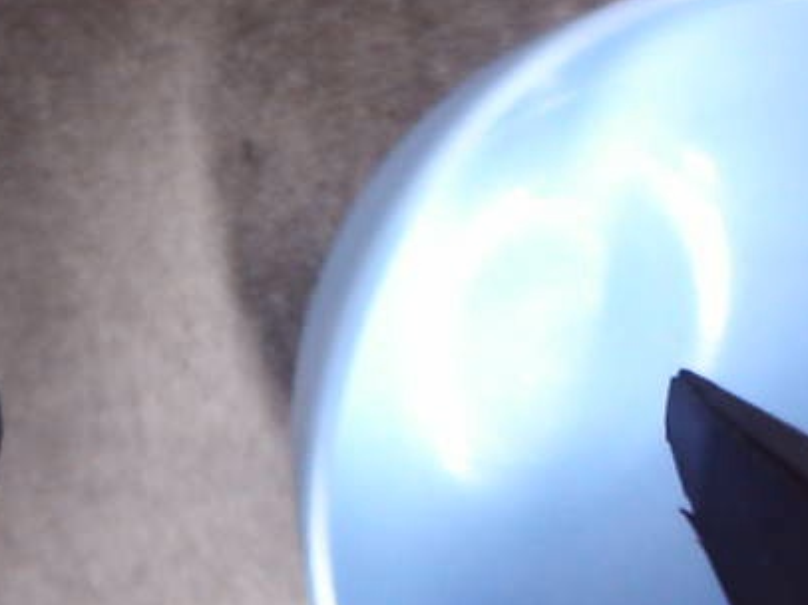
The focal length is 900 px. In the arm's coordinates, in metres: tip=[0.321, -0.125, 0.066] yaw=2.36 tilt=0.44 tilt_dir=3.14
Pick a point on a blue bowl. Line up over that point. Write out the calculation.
Blue bowl: at (705, 182)
Spot straight below the gripper: (266, 333)
Offset right in the picture ≈ 0.088 m
Offset up in the picture ≈ 0.027 m
Picture right, in the arm's axes = (cos(yaw), sin(yaw)) = (cos(2.36), sin(2.36)) = (-0.710, 0.704)
Picture up, in the arm's axes = (-sin(yaw), cos(yaw)) = (-0.704, -0.710)
Move = offset right * picture right + offset up * picture up = 0.088 * (-0.710, 0.704) + 0.027 * (-0.704, -0.710) = (-0.081, 0.043) m
New position = tip + move = (0.321, -0.125) + (-0.081, 0.043) = (0.240, -0.082) m
Length of the move = sqrt((-0.081)^2 + 0.043^2) = 0.092 m
Already lined up (within 0.02 m)? 0.092 >= 0.02, so no
